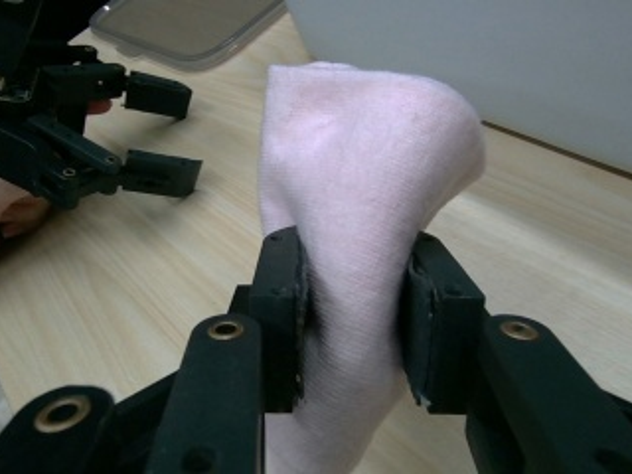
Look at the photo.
Query: depth check: the spot at pixel (190, 245) vs the pale pink sock near (368, 166), which is farther
Result: The spot at pixel (190, 245).
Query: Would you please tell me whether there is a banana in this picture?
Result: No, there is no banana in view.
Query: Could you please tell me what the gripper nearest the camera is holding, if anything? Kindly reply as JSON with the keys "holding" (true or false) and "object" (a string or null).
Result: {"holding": true, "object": "pale pink fabric item, possibly a sock"}
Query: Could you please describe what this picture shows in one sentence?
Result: A black robotic gripper holds a folded, pale pink piece of fabric above a light wood-grain surface, with another black gripper and a clear plastic lid or tray at the upper left and a pale grey surface behind.
